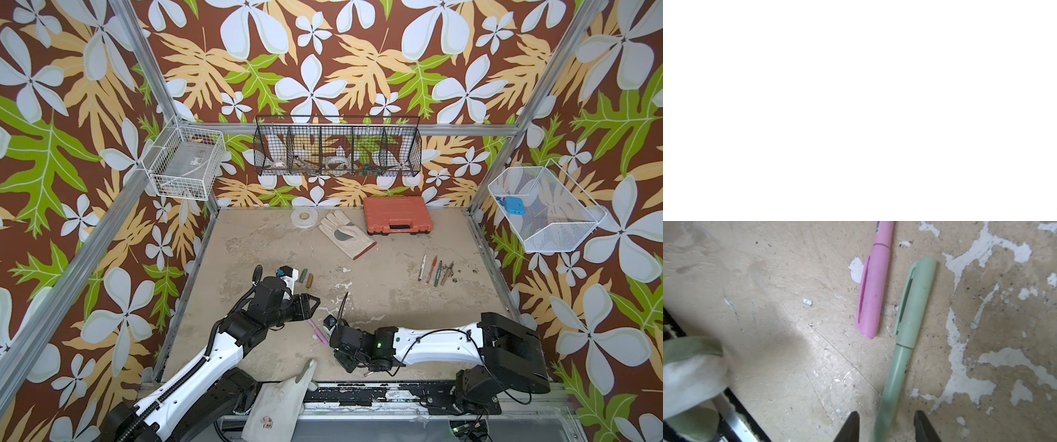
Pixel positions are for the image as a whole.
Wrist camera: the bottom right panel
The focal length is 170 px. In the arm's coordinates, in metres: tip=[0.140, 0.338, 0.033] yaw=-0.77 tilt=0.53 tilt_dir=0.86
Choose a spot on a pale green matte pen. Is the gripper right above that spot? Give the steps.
Pale green matte pen: at (895, 380)
Where the gripper would land: (887, 410)
Error right in the image ≈ 0.005 m
Error up in the image ≈ 0.019 m
Image right, in the arm's axes = (cos(yaw), sin(yaw)) = (cos(-0.77), sin(-0.77)) = (0.718, -0.696)
Image up, in the arm's axes = (-sin(yaw), cos(yaw)) = (0.696, 0.718)
Move = error right × image right + error up × image up = 0.005 × (0.718, -0.696) + 0.019 × (0.696, 0.718) = (0.017, 0.010) m
New position = tip + move = (0.140, 0.338) + (0.017, 0.010) = (0.157, 0.348) m
Distance to move = √(0.017² + 0.010²) = 0.01972 m
Lined up (within 0.02 m)? 0.01972 < 0.02, so yes
